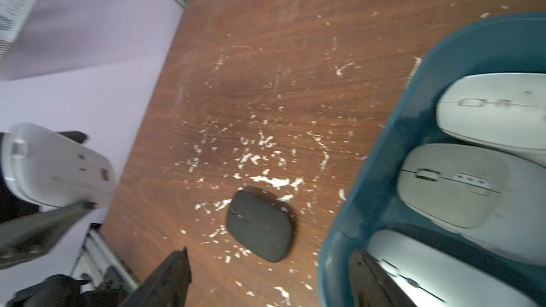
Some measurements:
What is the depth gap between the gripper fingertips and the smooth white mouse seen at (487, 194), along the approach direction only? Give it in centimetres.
Counting only the direction the gripper points, the smooth white mouse seen at (487, 194) is ahead of the jaw tips by 5.9 centimetres.
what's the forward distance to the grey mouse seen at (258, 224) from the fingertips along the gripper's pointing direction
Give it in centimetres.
The grey mouse seen at (258, 224) lies ahead of the gripper tips, along the gripper axis, by 14.1 centimetres.
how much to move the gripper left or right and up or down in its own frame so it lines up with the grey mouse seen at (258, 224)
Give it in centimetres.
The alignment correction needed for the grey mouse seen at (258, 224) in the tool frame is 1.0 centimetres to the left and 12.7 centimetres down.
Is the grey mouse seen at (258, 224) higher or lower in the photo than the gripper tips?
In the photo, the grey mouse seen at (258, 224) appears higher than the gripper tips.
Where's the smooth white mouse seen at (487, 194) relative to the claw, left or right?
For alignment with the smooth white mouse seen at (487, 194), the direction of travel is right.
